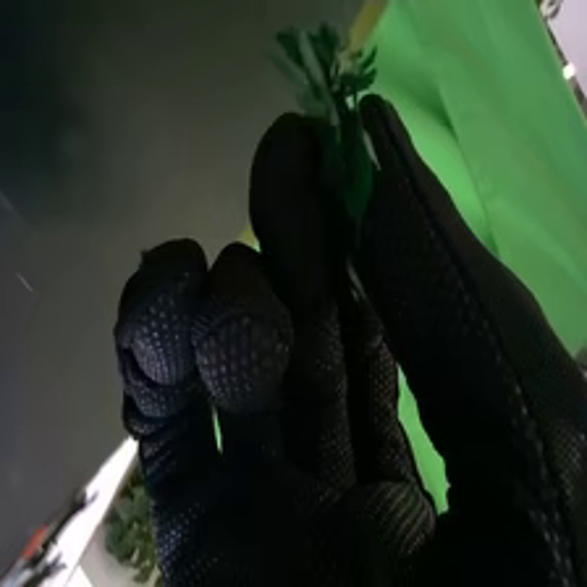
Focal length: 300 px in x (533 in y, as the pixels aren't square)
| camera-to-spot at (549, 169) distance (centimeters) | 112 |
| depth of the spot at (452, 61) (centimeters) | 114 |
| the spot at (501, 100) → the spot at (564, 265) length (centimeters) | 45 |
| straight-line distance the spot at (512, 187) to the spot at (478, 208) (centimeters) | 13 |
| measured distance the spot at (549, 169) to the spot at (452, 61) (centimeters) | 43 |
